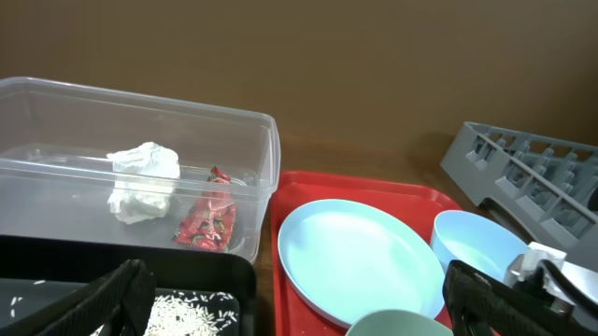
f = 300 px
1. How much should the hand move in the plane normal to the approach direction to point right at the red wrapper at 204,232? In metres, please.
0.101 m to the left; 0.129 m down.
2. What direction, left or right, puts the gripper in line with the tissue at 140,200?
Left.
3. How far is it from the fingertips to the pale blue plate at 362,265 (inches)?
10.5 in.
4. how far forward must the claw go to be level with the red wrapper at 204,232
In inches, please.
7.3 in.
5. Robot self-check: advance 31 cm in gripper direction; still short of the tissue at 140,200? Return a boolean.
False
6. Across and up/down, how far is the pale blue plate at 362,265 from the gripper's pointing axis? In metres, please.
0.070 m to the right; 0.177 m down.
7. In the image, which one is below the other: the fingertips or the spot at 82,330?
The spot at 82,330.
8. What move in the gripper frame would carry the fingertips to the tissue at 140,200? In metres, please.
0.166 m to the left; 0.096 m down; 0.198 m forward.
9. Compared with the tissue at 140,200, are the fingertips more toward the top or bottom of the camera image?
Bottom.
